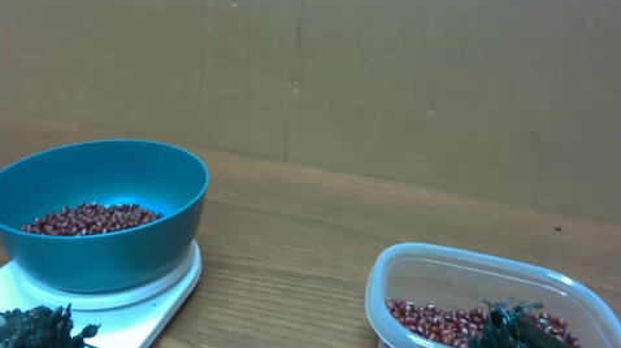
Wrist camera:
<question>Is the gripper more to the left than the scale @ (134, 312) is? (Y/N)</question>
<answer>N</answer>
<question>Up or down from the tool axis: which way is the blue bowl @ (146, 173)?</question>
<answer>Down.</answer>
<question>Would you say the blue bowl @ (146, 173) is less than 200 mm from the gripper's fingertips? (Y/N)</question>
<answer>N</answer>
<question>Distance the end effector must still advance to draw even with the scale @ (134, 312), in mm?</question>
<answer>173 mm forward.</answer>
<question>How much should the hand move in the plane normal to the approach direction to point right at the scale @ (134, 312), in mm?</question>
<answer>108 mm left; 154 mm down.</answer>
